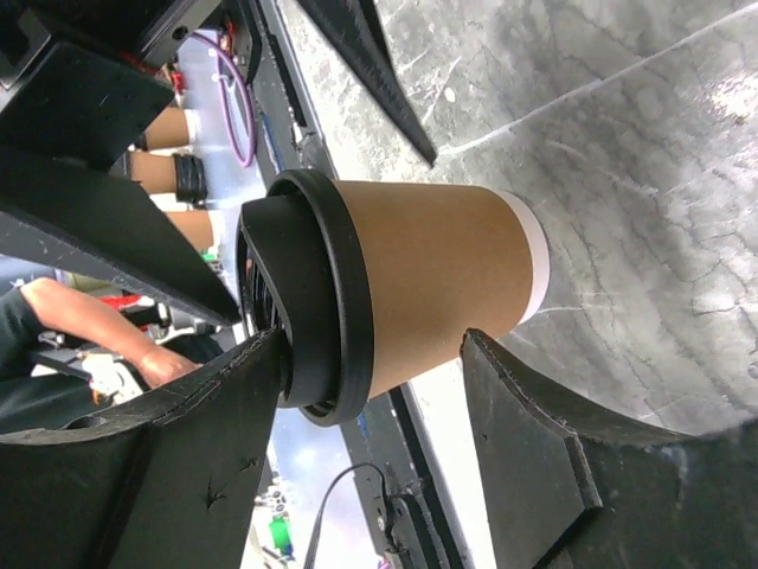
Q: lateral offset of the tan cup at column 456, row 260 from the end effector's fingertips.
1: 2.7 cm right
2: 2.7 cm left
Answer: 1
How far does the tan cup at column 456, row 260 lie from the point of view of this shot?
1: 8.7 cm
2: 5.0 cm
3: 15.1 cm
Answer: 3
